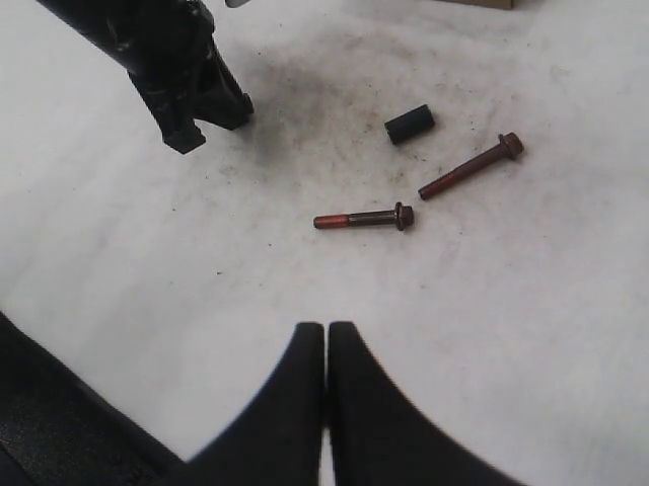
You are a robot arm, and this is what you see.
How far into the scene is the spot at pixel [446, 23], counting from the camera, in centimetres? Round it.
40 cm
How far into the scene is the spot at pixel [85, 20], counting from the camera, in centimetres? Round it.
28 cm
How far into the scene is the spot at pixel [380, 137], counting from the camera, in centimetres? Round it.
38 cm
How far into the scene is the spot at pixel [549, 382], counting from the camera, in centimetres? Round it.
29 cm
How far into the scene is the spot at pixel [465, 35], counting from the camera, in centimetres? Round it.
39 cm
